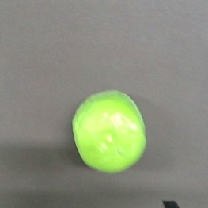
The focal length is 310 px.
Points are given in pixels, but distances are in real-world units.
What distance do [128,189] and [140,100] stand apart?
0.098m

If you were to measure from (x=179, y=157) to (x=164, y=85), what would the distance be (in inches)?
3.10

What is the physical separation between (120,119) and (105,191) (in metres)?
0.115

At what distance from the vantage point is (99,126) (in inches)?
10.07

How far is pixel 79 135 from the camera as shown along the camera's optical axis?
10.33 inches

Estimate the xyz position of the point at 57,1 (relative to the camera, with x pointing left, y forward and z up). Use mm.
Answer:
(48, 313, 105)

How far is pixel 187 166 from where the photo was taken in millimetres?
332

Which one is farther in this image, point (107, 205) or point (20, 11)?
point (107, 205)

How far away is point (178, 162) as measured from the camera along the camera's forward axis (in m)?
0.331

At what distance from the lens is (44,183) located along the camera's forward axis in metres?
0.333

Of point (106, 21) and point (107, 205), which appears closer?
point (106, 21)

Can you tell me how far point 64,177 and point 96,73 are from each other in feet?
0.389

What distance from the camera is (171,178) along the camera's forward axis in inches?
13.12

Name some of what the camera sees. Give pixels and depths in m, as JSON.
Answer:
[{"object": "apple", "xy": [108, 130], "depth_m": 0.255}]

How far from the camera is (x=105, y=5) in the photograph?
314mm

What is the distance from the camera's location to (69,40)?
317 millimetres

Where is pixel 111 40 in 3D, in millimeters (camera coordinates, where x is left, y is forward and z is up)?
(-7, 318, 65)
